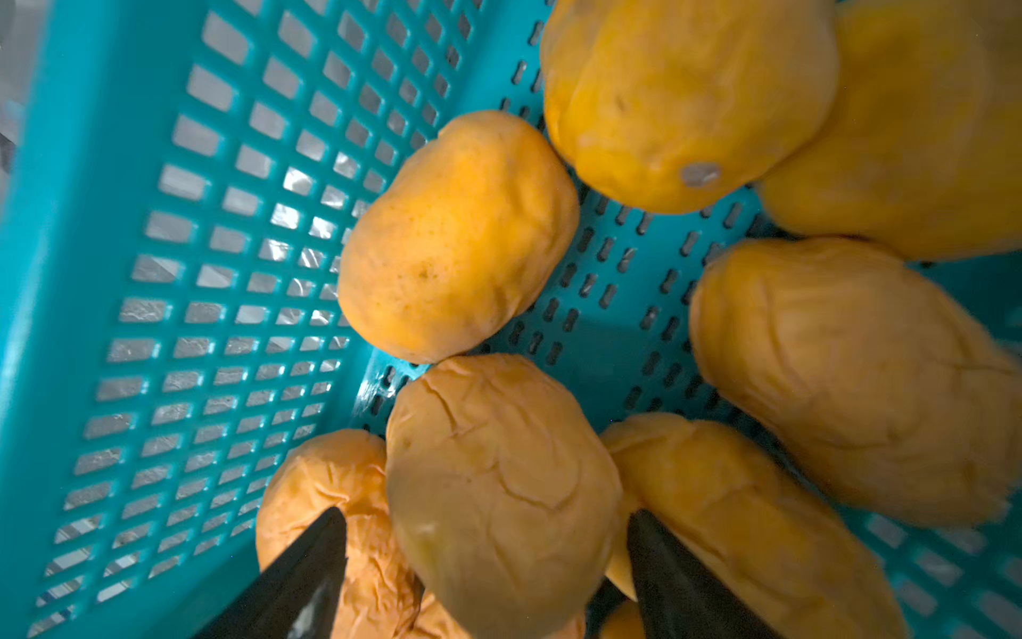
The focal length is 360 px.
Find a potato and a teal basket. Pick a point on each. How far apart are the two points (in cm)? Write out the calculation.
Potato: at (502, 473), depth ≈ 8.7 cm
Teal basket: at (225, 123), depth ≈ 8.3 cm
Offset across the image ≈ 10.1 cm
Depth offset = 8.7 - 8.3 = 0.4 cm
Total distance = √(offset across the image² + depth offset²) = √(10.1² + 0.4²) = 10.1 cm
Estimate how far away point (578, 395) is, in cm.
15.0
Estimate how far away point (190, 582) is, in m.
0.14
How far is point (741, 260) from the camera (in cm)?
10.3
